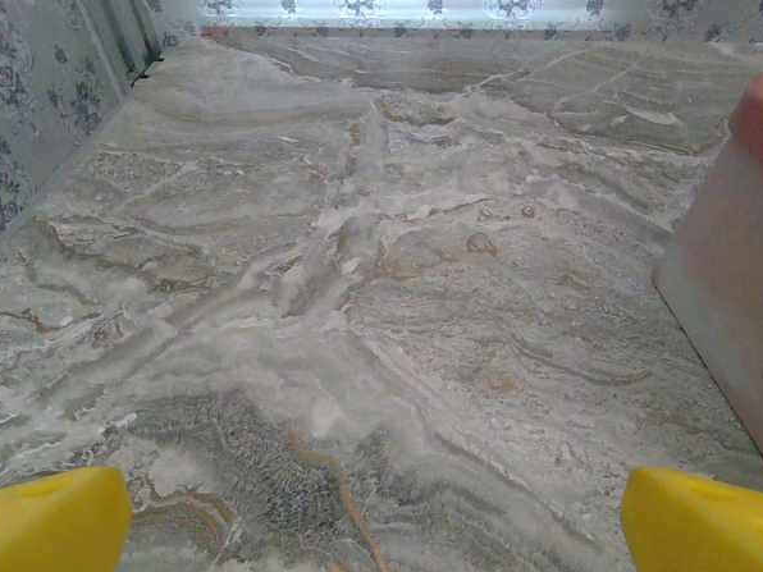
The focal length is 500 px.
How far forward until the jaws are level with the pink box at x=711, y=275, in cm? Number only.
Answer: 9.9
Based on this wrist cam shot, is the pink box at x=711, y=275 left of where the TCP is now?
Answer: No.
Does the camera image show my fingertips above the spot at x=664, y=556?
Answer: Yes.
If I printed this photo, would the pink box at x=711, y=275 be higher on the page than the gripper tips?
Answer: Yes.
